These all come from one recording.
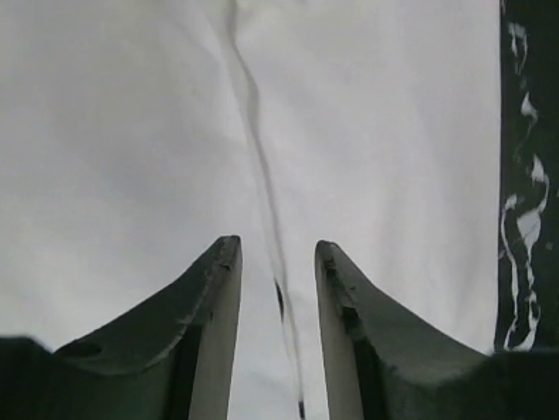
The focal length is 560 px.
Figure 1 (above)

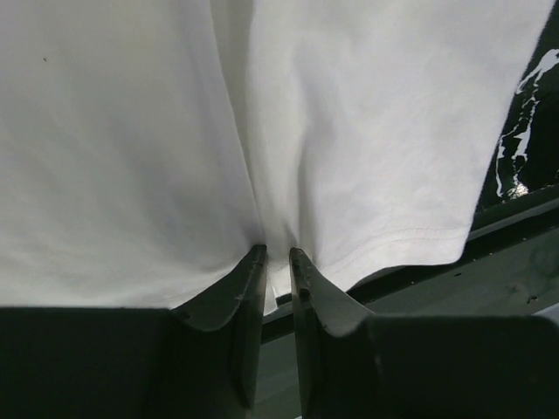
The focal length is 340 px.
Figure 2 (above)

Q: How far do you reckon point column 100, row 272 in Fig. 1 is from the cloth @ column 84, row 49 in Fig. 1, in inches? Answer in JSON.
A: {"result_in": 3.3}
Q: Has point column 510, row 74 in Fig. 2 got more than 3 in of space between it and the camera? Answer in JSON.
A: {"result": true}
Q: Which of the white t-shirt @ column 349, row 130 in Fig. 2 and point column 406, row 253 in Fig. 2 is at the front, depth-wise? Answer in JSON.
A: {"result": "white t-shirt @ column 349, row 130 in Fig. 2"}
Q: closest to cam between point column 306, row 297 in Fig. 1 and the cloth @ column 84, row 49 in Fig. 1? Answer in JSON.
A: {"result": "cloth @ column 84, row 49 in Fig. 1"}
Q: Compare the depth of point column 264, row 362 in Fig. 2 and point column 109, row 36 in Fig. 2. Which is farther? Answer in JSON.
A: {"result": "point column 264, row 362 in Fig. 2"}
